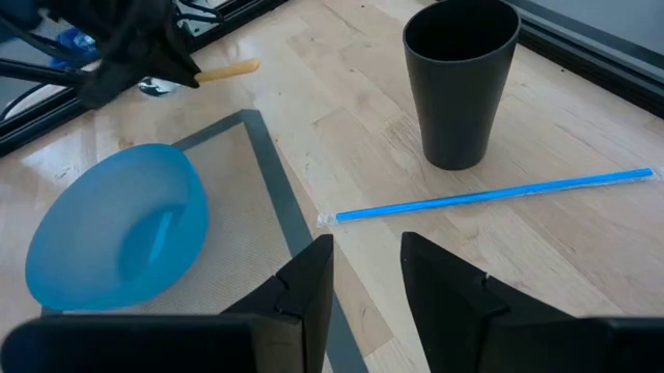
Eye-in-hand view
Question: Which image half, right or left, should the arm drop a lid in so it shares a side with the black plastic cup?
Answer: Right

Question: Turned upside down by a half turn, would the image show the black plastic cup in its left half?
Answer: Yes

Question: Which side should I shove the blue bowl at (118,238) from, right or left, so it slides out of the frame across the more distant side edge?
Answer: Left

